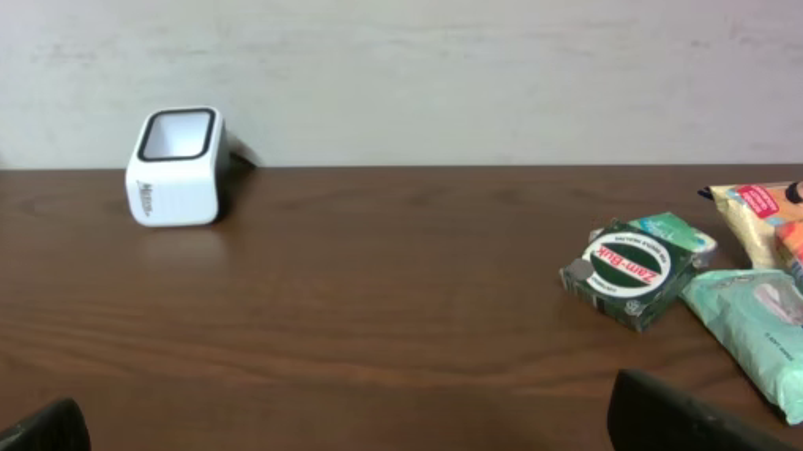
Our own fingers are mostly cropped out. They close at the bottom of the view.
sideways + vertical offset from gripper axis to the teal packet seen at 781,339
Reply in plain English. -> Aligning the claw with the teal packet seen at 781,339 in the gripper's own frame takes 25.4 centimeters to the right and 9.8 centimeters down.
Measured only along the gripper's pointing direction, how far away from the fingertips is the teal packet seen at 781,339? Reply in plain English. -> Ignoring sideways offset, the teal packet seen at 781,339 is ahead of the fingertips along the approach axis by 17.0 centimeters.
